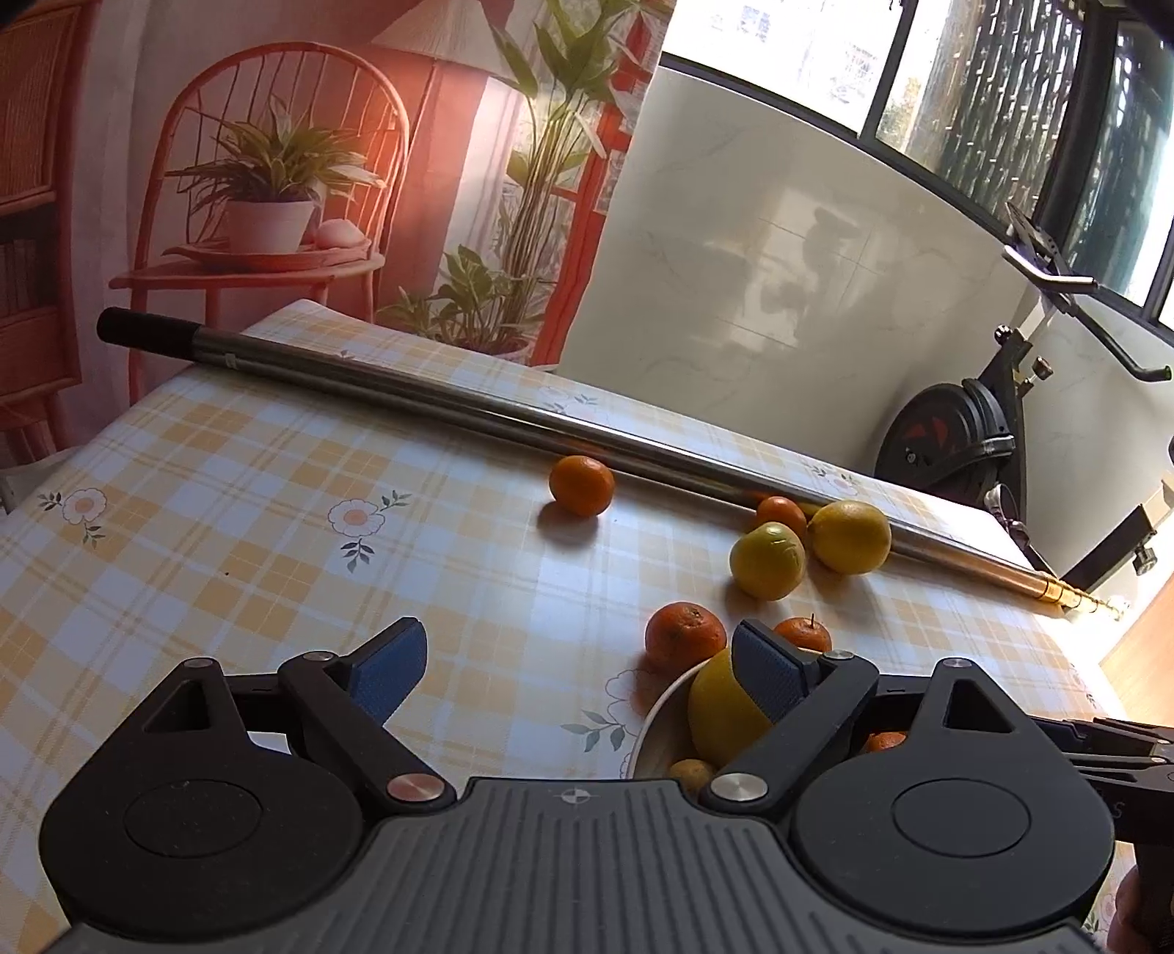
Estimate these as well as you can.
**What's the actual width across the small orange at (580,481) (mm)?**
40 mm

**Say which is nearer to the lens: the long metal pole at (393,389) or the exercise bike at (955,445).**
the long metal pole

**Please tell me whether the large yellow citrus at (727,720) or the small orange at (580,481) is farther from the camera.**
the small orange

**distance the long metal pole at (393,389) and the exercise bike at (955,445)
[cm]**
129.2 cm

